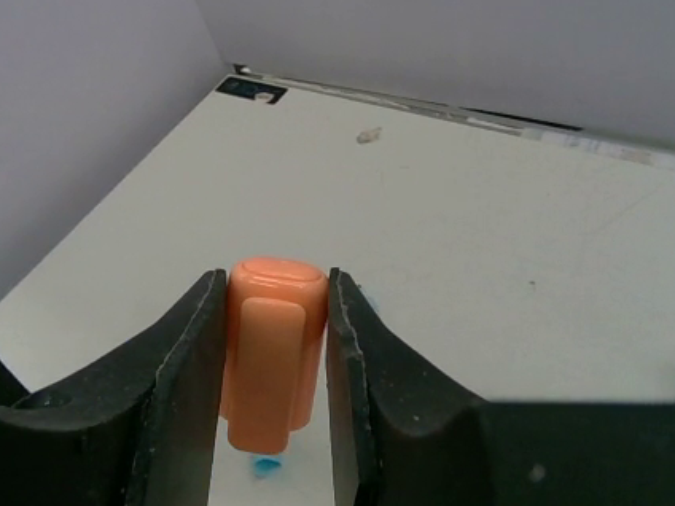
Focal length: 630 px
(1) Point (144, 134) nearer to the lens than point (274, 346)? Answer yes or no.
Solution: no
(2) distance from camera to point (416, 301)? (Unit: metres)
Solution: 0.559 meters
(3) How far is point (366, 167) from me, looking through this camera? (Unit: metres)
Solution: 0.679 meters
